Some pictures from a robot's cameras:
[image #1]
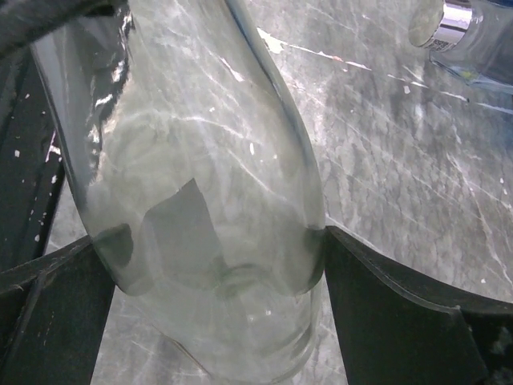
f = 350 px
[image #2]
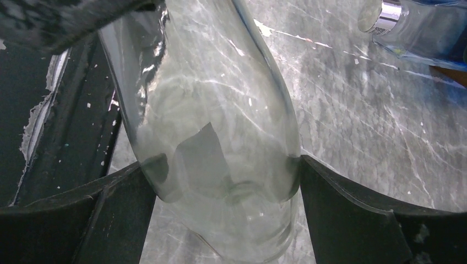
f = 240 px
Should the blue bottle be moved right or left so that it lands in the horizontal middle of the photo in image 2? left
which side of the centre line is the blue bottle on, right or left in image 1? right
